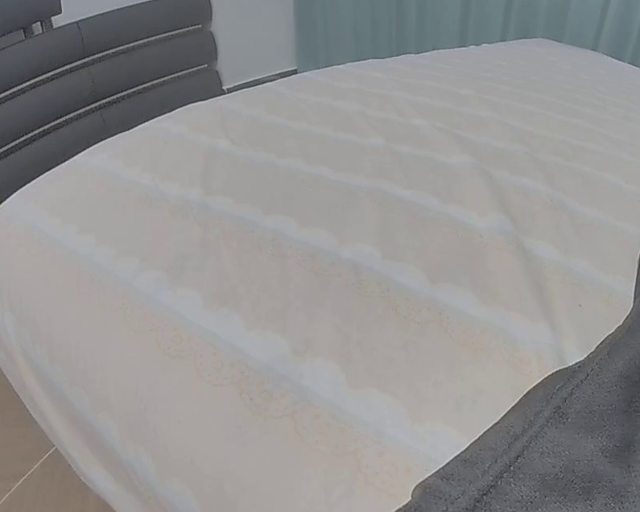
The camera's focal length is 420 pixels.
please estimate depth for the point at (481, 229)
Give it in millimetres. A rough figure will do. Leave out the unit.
246
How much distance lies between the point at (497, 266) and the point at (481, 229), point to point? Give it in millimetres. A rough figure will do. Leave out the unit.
37
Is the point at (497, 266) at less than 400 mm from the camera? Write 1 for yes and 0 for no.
1
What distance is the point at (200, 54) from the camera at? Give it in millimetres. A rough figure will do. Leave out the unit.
1912
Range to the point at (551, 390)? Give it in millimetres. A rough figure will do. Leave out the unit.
136
